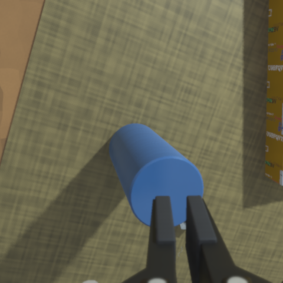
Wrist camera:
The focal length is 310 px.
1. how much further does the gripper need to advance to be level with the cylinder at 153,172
About 2.5 cm
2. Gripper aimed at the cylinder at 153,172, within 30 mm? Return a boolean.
True
